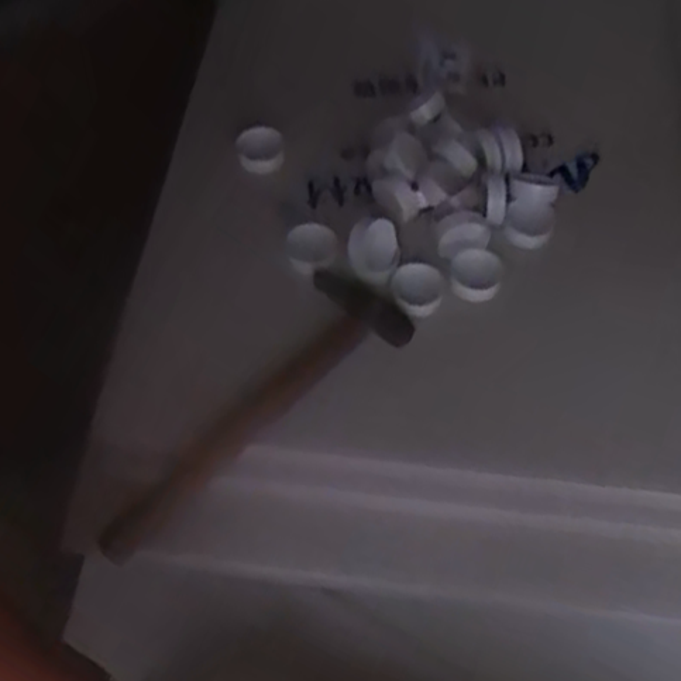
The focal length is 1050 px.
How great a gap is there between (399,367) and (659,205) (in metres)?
0.23

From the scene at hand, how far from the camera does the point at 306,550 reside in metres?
0.64

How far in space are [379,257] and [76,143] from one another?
25.2cm

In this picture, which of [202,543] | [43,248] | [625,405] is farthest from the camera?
[43,248]

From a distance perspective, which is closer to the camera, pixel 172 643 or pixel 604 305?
pixel 172 643

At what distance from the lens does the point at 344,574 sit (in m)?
0.64

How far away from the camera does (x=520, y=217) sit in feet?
2.34

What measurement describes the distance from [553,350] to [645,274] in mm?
89

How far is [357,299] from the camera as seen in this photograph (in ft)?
2.19

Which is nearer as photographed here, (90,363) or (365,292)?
(365,292)

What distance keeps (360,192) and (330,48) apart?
249 mm

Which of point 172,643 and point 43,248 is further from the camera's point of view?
point 43,248

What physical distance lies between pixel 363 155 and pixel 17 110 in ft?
0.92

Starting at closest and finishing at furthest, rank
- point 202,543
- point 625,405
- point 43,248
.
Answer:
point 202,543, point 625,405, point 43,248

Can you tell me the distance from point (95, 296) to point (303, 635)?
322mm

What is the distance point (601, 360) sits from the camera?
2.516 ft

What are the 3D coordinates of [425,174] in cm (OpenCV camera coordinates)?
(5.6, -11.0, 69.6)

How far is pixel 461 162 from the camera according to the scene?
694 mm

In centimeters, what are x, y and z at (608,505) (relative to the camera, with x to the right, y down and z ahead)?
(16.2, 10.0, 62.6)

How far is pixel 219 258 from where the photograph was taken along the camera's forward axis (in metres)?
0.78

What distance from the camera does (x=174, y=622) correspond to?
677 mm

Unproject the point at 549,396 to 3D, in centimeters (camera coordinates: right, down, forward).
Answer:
(15.8, 4.3, 79.1)

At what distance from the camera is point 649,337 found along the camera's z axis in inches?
29.16
